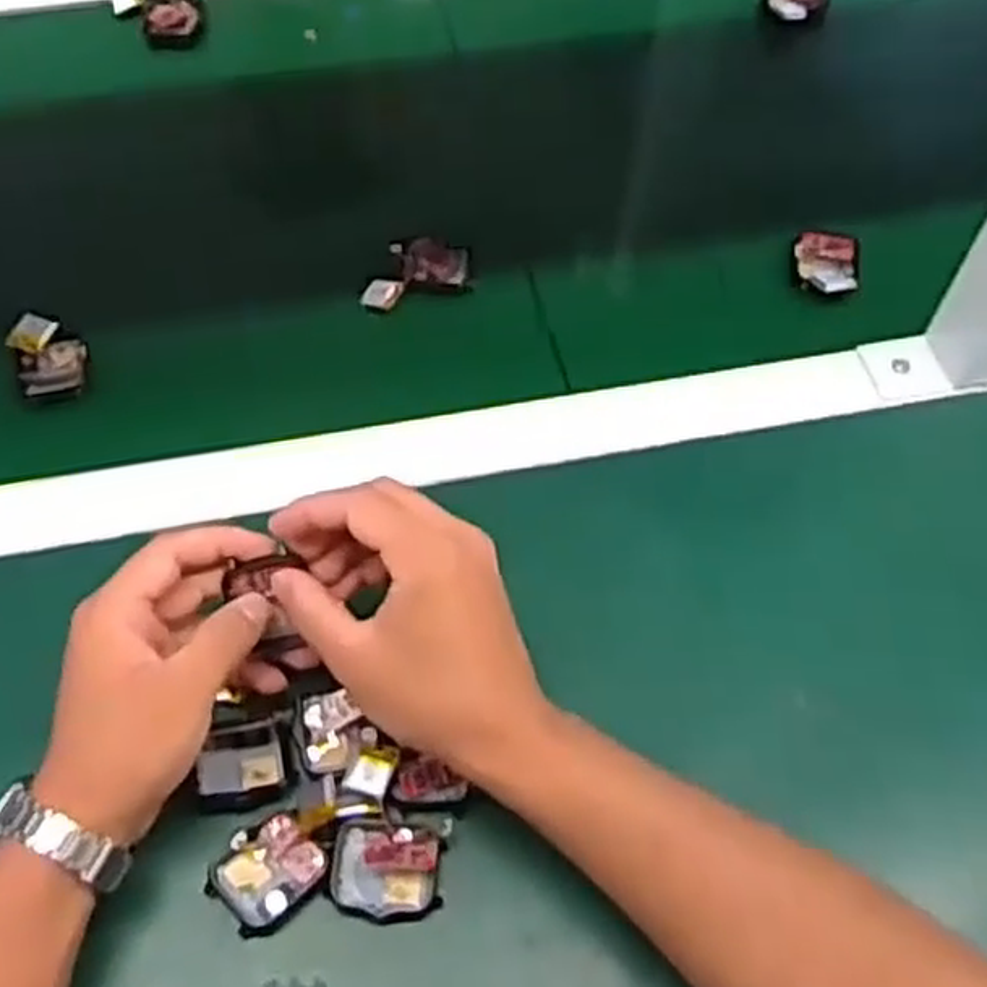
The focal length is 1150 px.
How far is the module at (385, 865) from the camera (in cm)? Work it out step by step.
Edge pixels: (329, 871), (438, 871)
Real size ~ 4.5 cm
Size in the image = 438 - 329 = 109 px
Distance = focal length * real size / size in the image = 1150 * 4.5 / 109 = 47.5 cm
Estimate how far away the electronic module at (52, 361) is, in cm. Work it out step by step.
Edge pixels: (35, 311), (35, 400)
Real size ~ 4.8 cm
Size in the image = 400 - 311 = 89 px
Distance = focal length * real size / size in the image = 1150 * 4.8 / 89 = 62.0 cm
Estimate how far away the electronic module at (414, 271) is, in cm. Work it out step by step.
Edge pixels: (360, 294), (470, 264)
Real size ~ 6.6 cm
Size in the image = sqrt((470 - 360)**2 + (294 - 264)**2) = 114 px
Distance = focal length * real size / size in the image = 1150 * 6.6 / 114 = 66.6 cm
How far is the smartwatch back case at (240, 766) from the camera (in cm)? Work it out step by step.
Edge pixels: (193, 769), (286, 769)
Real size ~ 4.1 cm
Size in the image = 286 - 193 = 93 px
Distance = focal length * real size / size in the image = 1150 * 4.1 / 93 = 50.7 cm
